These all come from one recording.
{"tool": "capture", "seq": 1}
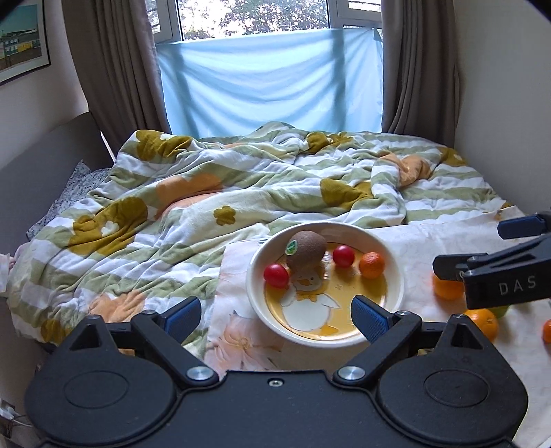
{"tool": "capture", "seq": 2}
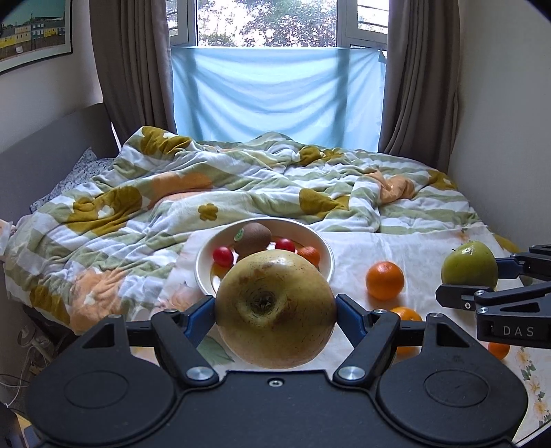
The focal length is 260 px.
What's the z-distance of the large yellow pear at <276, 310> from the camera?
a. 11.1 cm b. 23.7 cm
a
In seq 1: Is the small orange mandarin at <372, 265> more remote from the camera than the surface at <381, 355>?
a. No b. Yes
b
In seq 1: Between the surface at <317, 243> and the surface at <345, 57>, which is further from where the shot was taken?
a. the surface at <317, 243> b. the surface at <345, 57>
b
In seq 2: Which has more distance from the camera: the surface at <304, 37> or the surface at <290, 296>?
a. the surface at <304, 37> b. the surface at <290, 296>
a
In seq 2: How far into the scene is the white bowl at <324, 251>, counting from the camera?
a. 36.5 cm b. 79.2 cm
a
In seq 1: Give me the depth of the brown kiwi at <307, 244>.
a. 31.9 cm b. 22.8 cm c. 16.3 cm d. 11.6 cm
a
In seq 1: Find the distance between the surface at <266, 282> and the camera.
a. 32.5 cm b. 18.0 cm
a
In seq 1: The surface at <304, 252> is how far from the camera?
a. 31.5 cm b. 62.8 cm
a
